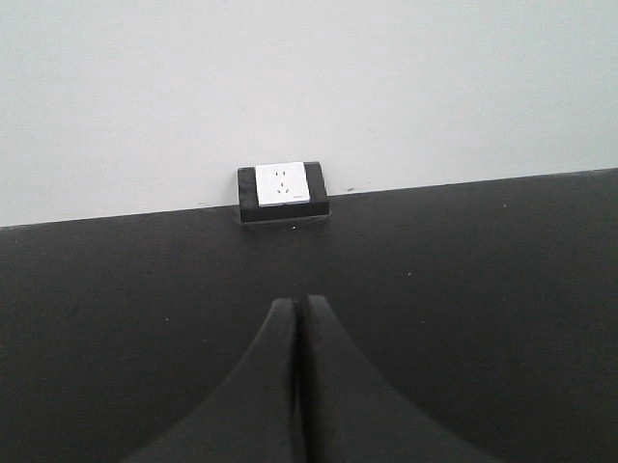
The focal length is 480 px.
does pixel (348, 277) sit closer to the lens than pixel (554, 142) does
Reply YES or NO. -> YES.
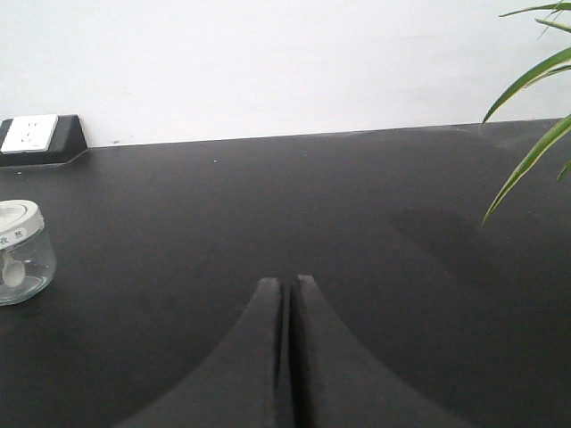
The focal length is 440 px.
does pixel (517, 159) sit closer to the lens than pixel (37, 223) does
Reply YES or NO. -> NO.
